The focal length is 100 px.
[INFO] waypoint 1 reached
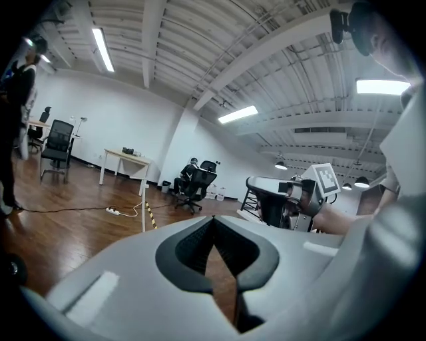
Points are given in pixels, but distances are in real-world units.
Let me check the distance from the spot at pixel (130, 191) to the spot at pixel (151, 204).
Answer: 2.1ft
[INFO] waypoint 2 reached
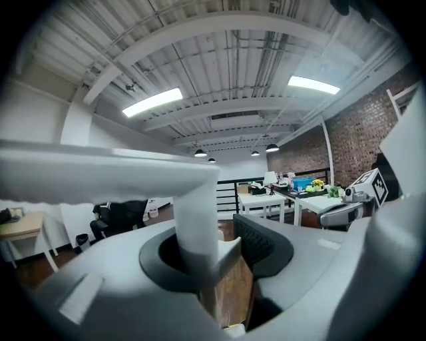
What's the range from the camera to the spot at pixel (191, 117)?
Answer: 8.3ft
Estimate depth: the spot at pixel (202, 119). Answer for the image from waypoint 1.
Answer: 10.8ft
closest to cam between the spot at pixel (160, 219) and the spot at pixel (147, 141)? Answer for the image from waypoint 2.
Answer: the spot at pixel (160, 219)
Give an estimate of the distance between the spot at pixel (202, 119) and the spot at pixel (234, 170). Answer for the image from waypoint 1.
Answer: 8.0ft
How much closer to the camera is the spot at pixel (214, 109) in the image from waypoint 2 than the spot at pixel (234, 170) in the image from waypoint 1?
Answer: 6.5ft
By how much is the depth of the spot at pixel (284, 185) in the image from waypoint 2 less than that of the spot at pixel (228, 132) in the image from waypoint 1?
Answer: 7.5ft
